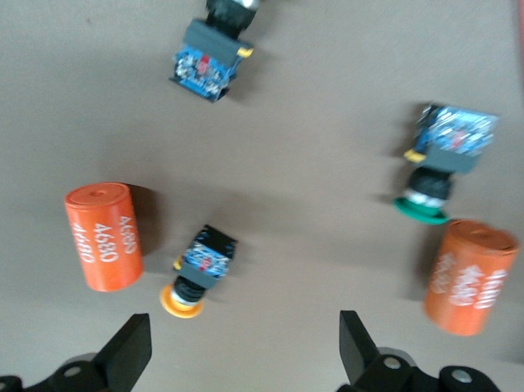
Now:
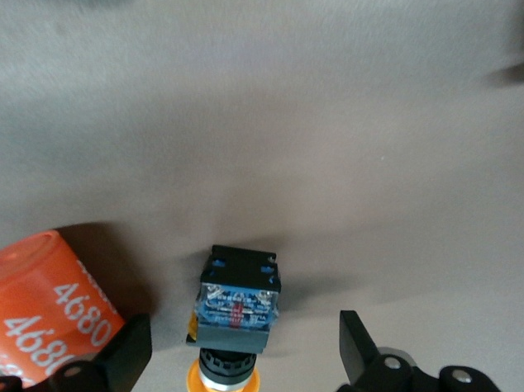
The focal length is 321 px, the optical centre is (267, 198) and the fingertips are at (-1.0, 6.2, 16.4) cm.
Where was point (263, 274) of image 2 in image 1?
[226, 249]
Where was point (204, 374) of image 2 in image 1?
[174, 290]
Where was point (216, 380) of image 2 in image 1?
[180, 295]
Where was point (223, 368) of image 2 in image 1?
[186, 290]
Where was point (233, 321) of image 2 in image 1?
[202, 267]
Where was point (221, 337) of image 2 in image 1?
[192, 273]
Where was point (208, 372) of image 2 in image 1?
[177, 289]
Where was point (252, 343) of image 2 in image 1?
[207, 282]
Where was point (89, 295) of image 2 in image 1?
[133, 226]
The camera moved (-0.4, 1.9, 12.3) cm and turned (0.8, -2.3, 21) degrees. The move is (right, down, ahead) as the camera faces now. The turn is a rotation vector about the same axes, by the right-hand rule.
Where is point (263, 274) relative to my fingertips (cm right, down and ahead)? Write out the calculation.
Match in image 1: (226, 249)
Lens distortion: small, but the parallax is too slight for a reliable depth
Estimated depth: about 14.5 cm
Right of the camera = (x - centre x) * depth / focal length = (263 - 267) * 14.5 / 321 = -0.2 cm
Down from the camera = (y - centre y) * depth / focal length = (274 - 198) * 14.5 / 321 = 3.4 cm
From the fingertips = (right, down, depth) - fingertips = (-0.2, 3.4, 14.5) - (-1.0, 6.2, 16.4) = (0.8, -2.8, -1.9) cm
Between the fingers? no
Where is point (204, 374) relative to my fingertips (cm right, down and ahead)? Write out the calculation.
Match in image 1: (174, 290)
Lens distortion: small
With the camera's turn undone = (174, 290) rotated by (-0.8, 2.3, -21) degrees = (227, 319)
Parallax in y = 319 - 374 = -55 px
Pixels from centre = 319 - 198 = 121 px
Depth = (focal length * move down - pixels from centre * move ahead) / parallax = (321 * 1.9 - 121 * 12.3) / (-55) = (609.9 - 1488.3) / (-55) = -878.4 / (-55) = 16.0 cm
Right of the camera = (x - centre x) * depth / focal length = (204 - 267) * 16.0 / 321 = -3.1 cm
Down from the camera = (y - centre y) * depth / focal length = (374 - 198) * 16.0 / 321 = 8.8 cm
From the fingertips = (right, down, depth) - fingertips = (-3.1, 8.8, 16.0) - (-1.0, 6.2, 16.4) = (-2.1, 2.6, -0.4) cm
Between the fingers? no
